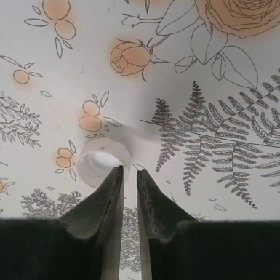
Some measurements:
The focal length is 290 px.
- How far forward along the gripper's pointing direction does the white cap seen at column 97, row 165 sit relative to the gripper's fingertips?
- 1.8 centimeters
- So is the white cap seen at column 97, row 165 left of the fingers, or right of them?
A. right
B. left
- B. left
